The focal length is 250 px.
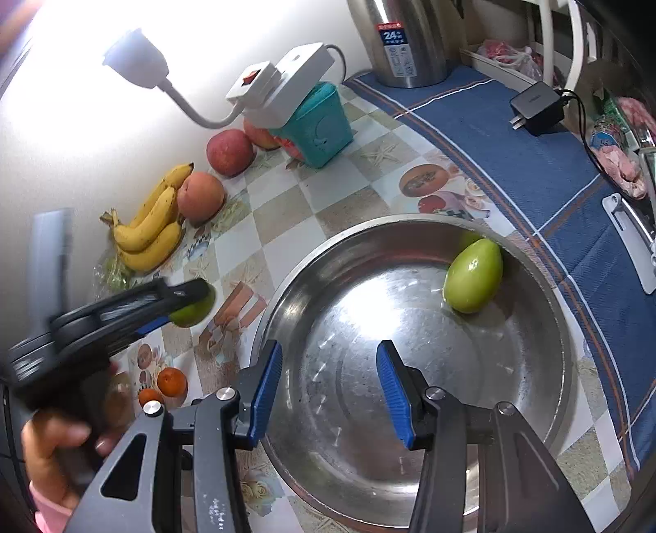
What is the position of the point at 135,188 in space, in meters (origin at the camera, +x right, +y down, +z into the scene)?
(-0.370, -0.181, 0.359)

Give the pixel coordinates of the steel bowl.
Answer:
(550, 335)

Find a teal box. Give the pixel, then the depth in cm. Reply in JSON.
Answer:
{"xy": [317, 124], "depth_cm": 23.0}

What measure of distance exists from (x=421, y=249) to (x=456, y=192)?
7.6 cm

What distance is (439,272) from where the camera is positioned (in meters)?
0.184

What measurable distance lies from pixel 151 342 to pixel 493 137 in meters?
0.529

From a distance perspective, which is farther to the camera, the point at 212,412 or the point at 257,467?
the point at 257,467

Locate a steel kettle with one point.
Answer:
[404,37]

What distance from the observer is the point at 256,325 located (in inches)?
9.30

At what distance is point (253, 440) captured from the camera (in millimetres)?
62

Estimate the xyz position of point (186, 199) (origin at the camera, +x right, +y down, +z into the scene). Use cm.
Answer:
(-19.2, -11.3, 29.4)

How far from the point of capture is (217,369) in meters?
0.239

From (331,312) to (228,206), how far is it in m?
0.225

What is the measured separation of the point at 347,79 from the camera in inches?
13.79

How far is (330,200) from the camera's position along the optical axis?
0.254 meters

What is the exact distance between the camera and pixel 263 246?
0.874 feet

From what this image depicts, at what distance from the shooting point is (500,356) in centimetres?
14.5

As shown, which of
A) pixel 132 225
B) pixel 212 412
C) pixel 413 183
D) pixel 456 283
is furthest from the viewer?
pixel 132 225

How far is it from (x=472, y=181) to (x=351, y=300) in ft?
0.537

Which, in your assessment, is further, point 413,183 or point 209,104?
point 209,104
